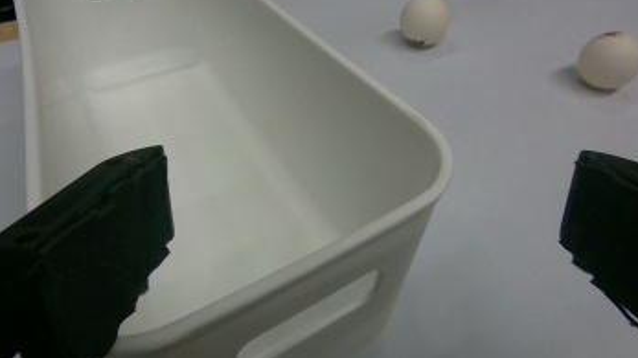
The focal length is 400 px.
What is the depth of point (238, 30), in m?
0.218
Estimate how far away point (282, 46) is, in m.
0.174
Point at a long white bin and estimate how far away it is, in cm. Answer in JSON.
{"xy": [416, 144], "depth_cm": 11.6}
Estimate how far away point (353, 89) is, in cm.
13.6
